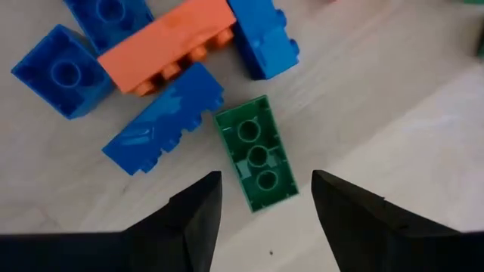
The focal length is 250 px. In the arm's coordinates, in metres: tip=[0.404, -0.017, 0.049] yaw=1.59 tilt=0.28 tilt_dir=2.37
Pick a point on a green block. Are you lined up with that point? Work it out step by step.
Green block: pixel (255, 153)
Spot straight below the gripper: (250, 160)
Error right in the picture ~ 0.004 m
Error up in the picture ~ 0.004 m
Picture right, in the arm's axes = (cos(yaw), sin(yaw)) = (cos(1.59), sin(1.59)) = (-0.019, 1.000)
Picture up, in the arm's axes = (-sin(yaw), cos(yaw)) = (-1.000, -0.019)
Move = error right * picture right + error up * picture up = 0.004 * (-0.019, 1.000) + 0.004 * (-1.000, -0.019) = (-0.004, 0.004) m
Goal = tip + move = (0.404, -0.017) + (-0.004, 0.004) = (0.400, -0.013) m
Distance to move = sqrt((-0.004)**2 + 0.004**2) = 0.006 m
Lined up (within 0.02 m)? 0.006 < 0.02, so yes
